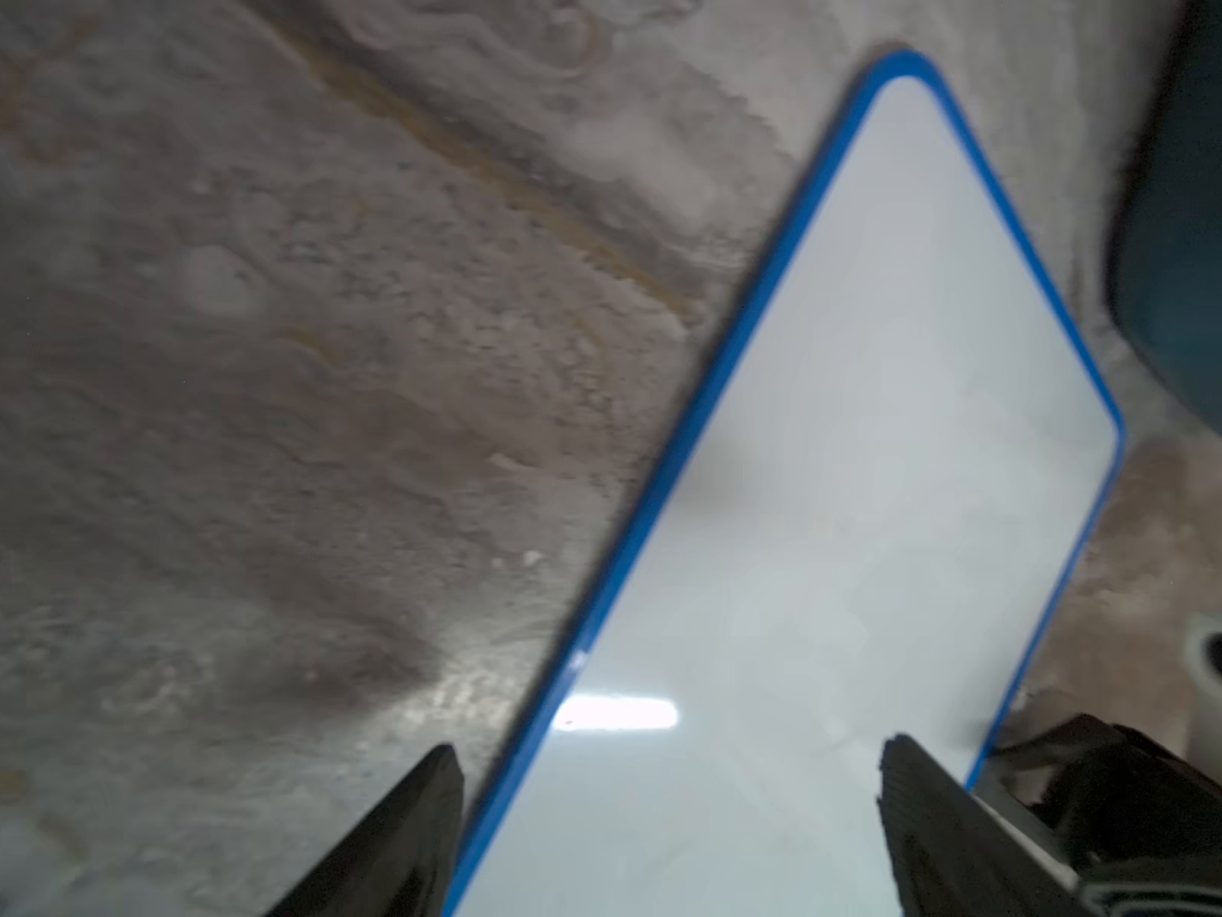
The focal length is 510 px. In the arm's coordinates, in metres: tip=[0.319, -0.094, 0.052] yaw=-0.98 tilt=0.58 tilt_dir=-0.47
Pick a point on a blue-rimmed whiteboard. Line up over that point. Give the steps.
Blue-rimmed whiteboard: pixel (835, 575)
Where the gripper would land: (596, 656)
Gap right in the image ~ 0.081 m
Gap up in the image ~ 0.004 m
Image right, in the arm's axes = (cos(yaw), sin(yaw)) = (cos(-0.98), sin(-0.98)) = (0.557, -0.830)
Image up, in the arm's axes = (-sin(yaw), cos(yaw)) = (0.830, 0.557)
Move = gap right * image right + gap up * image up = 0.081 * (0.557, -0.830) + 0.004 * (0.830, 0.557) = (0.048, -0.065) m
New position = tip + move = (0.319, -0.094) + (0.048, -0.065) = (0.367, -0.159) m
Length of the move = sqrt(0.048**2 + (-0.065)**2) = 0.081 m
Lined up already (within 0.02 m)? 0.081 >= 0.02, so no
